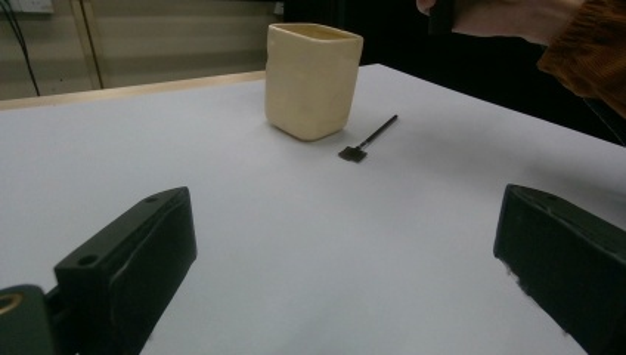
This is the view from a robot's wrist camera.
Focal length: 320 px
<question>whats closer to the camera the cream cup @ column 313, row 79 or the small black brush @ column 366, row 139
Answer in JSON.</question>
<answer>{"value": "cream cup"}</answer>
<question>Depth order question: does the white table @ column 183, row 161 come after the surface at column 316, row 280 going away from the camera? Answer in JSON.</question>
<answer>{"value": true}</answer>
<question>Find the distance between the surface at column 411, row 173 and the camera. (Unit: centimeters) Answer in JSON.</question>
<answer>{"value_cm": 33.4}</answer>
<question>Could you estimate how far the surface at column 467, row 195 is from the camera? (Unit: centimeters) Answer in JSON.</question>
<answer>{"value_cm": 31.2}</answer>
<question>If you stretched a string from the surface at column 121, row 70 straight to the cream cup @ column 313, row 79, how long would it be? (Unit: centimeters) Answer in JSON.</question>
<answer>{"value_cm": 138.8}</answer>
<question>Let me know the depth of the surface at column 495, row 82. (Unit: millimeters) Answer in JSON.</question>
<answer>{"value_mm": 948}</answer>
